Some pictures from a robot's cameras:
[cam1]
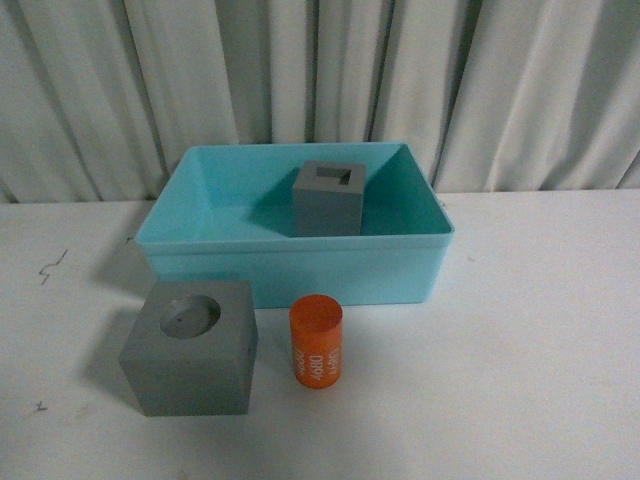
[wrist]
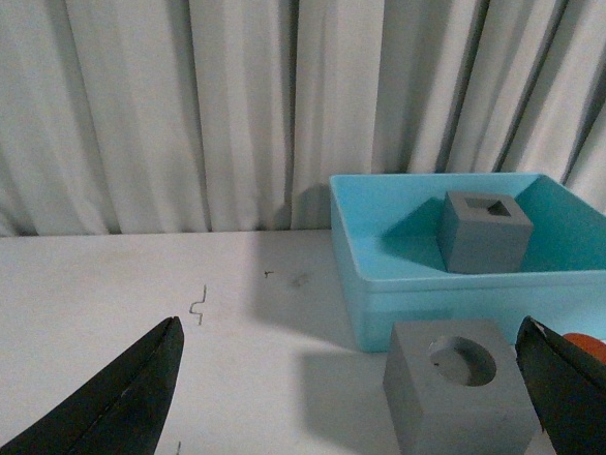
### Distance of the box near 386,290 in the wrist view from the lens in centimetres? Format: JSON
{"answer_cm": 37.4}

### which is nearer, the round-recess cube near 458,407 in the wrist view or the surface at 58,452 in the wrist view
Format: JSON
{"answer": "surface at 58,452 in the wrist view"}

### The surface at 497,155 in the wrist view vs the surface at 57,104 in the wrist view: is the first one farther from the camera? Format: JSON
{"answer": true}

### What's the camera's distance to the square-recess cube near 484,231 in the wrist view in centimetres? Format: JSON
{"answer_cm": 49.9}

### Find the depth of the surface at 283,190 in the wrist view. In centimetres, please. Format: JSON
{"answer_cm": 60.3}

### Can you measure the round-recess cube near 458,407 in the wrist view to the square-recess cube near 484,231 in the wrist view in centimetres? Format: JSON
{"answer_cm": 27.4}

